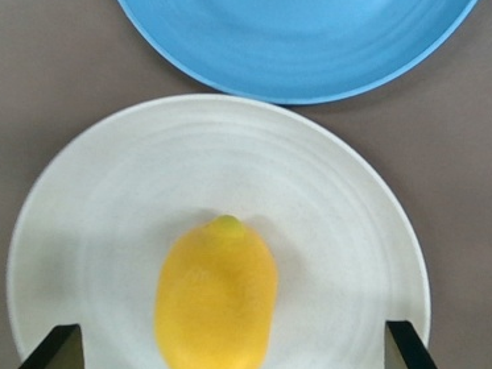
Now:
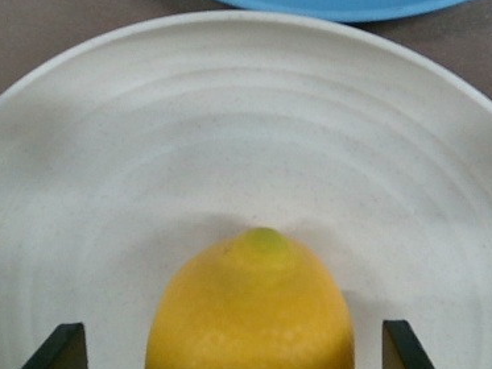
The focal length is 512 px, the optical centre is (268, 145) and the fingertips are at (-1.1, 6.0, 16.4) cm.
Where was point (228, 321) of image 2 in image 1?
[204, 261]
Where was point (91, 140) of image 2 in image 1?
[132, 159]
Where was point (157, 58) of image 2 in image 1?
[175, 116]
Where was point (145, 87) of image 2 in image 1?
[167, 130]
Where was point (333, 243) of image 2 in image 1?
[274, 231]
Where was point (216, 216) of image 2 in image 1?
[204, 210]
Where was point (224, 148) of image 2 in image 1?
[212, 169]
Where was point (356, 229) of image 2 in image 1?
[289, 223]
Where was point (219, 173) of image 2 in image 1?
[207, 183]
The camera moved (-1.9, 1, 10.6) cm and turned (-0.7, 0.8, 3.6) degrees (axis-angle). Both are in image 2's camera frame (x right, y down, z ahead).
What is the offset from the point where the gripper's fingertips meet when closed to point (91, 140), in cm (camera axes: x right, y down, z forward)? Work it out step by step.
Match in image 1: (132, 159)
Lens distortion: small
Corrected for the turn = (132, 159) rotated by (0.7, -0.8, -3.6) degrees = (125, 162)
Shift in x = 125 - 91 = 34 px
Pixels from centre = 125 - 268 = -143 px
Depth = (focal length * move right - pixels from centre * move ahead) / shift = (512 * (-1.9) - (-143) * 10.6) / 34 = (-972.8 - (-1515.8)) / 34 = 543 / 34 = 16.0 cm
Right of the camera = (x - centre x) * depth / focal length = (91 - 268) * 16.0 / 512 = -5.5 cm
Down from the camera = (y - centre y) * depth / focal length = (140 - 145) * 16.0 / 512 = -0.2 cm
From the fingertips = (right, down, depth) - fingertips = (-5.5, -0.2, 16.0) - (-1.1, 6.0, 16.4) = (-4.4, -6.2, -0.4) cm
Between the fingers? no
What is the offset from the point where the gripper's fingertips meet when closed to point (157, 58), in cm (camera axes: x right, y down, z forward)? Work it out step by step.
Match in image 1: (175, 116)
Lens distortion: small
Corrected for the turn = (175, 116) rotated by (0.7, -0.8, -3.6) degrees = (166, 116)
Shift in y = 116 - 58 = 58 px
Pixels from centre = 116 - 145 = -29 px
Depth = (focal length * move down - pixels from centre * move ahead) / shift = (512 * 1 - (-29) * 10.6) / 58 = (512 - (-307.4)) / 58 = 819.4 / 58 = 14.1 cm
Right of the camera = (x - centre x) * depth / focal length = (157 - 268) * 14.1 / 512 = -3.1 cm
Down from the camera = (y - centre y) * depth / focal length = (58 - 145) * 14.1 / 512 = -2.4 cm
From the fingertips = (right, down, depth) - fingertips = (-3.1, -2.4, 14.1) - (-1.1, 6.0, 16.4) = (-2.0, -8.4, -2.3) cm
Between the fingers? no
